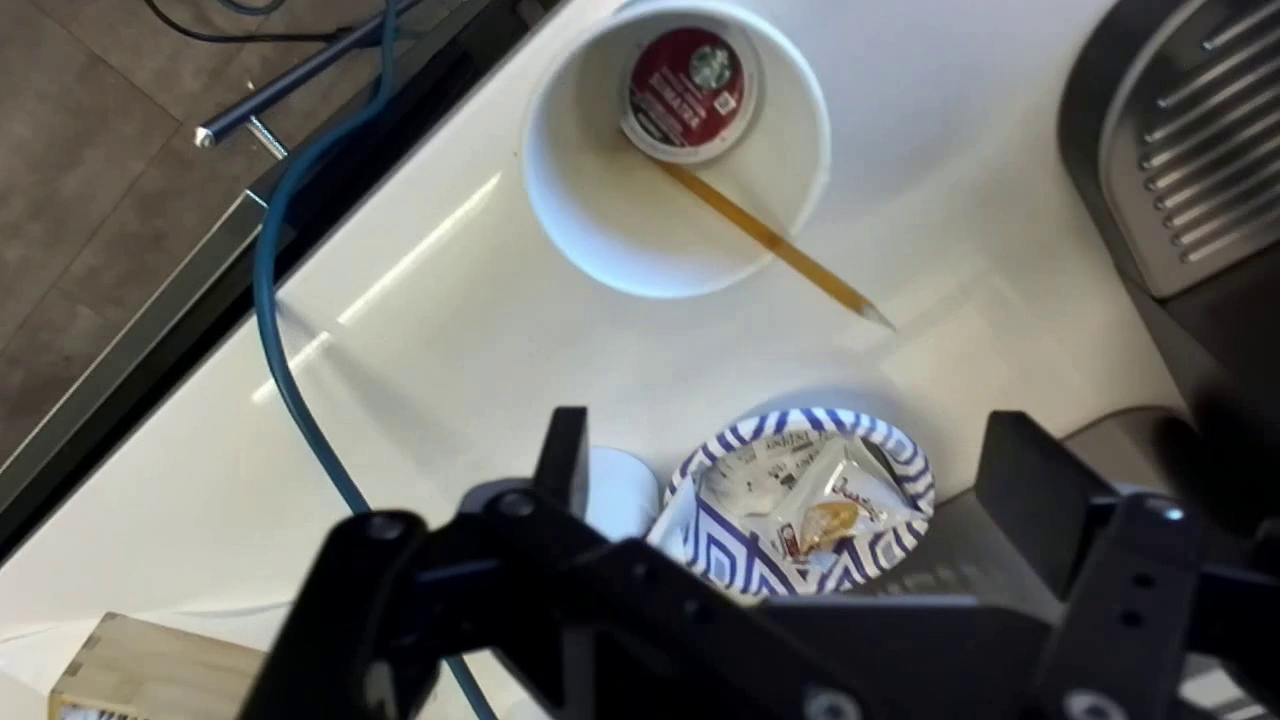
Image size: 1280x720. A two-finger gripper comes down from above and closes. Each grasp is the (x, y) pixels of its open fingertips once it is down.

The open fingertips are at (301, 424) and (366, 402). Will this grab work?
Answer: Yes

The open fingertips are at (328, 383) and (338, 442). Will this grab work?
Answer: No

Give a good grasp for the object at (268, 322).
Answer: [[281, 408], [366, 387]]

